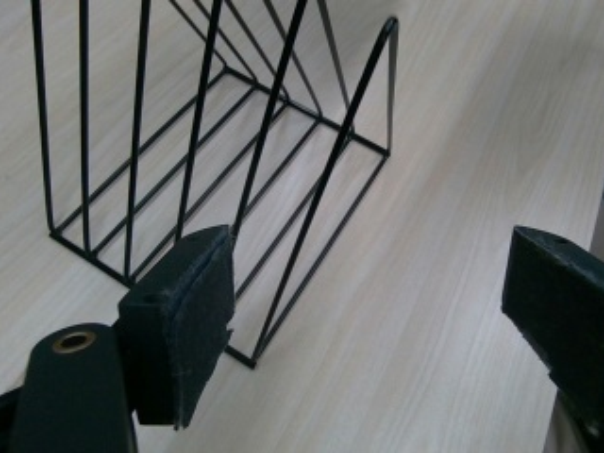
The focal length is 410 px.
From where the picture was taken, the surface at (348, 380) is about 24.9 cm away.
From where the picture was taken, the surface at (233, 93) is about 34.6 cm away.
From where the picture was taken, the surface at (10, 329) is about 25.4 cm away.
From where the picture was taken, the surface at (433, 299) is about 27.5 cm away.
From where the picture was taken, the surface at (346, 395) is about 24.5 cm away.
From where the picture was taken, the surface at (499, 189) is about 31.7 cm away.
